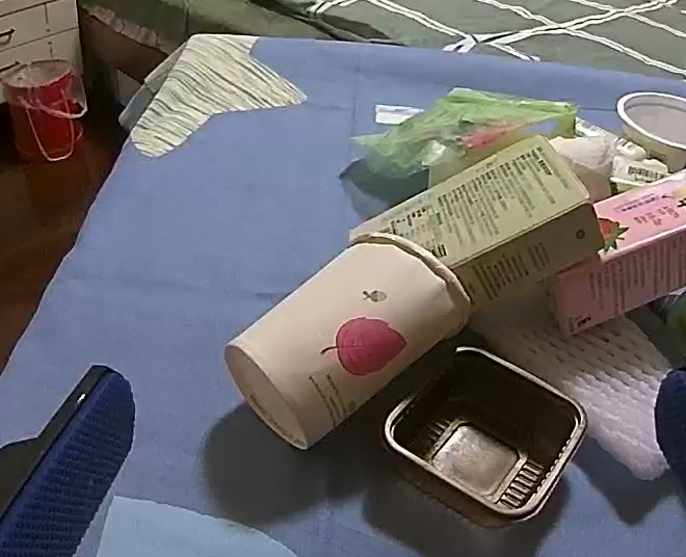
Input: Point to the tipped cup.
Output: x=344, y=347
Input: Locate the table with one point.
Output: x=204, y=555
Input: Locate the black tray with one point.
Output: x=481, y=438
